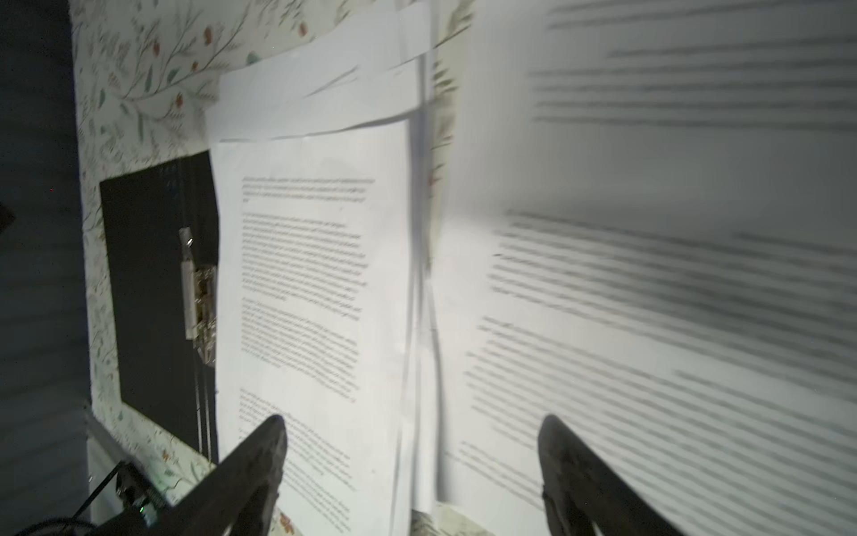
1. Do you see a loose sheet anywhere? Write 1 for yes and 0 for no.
1
